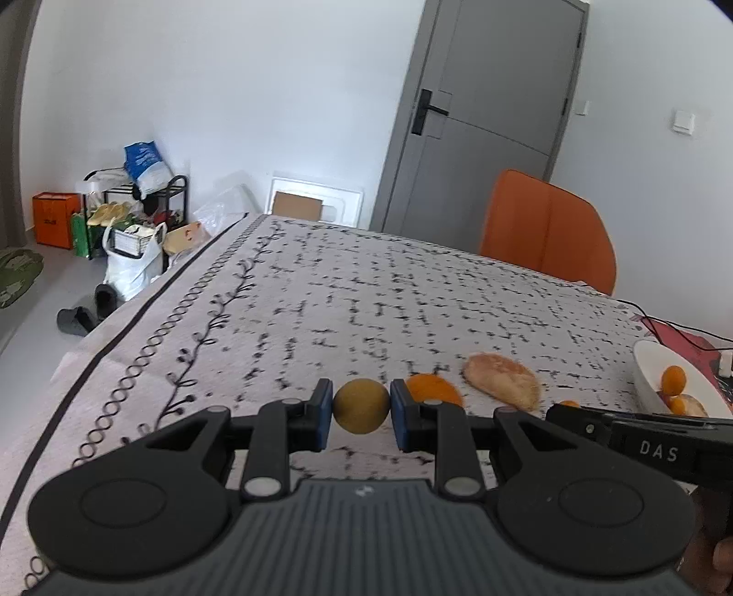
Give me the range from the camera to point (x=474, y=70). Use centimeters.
Estimated at 129.6 centimeters.
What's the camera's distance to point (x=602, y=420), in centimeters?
12.6 centimeters.
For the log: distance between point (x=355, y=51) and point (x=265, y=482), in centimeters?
Approximately 172.2 centimeters.
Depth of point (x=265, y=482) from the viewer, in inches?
Depth: 2.4 inches.
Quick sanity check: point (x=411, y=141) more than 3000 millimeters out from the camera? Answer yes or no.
no
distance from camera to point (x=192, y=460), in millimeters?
About 63 millimeters.
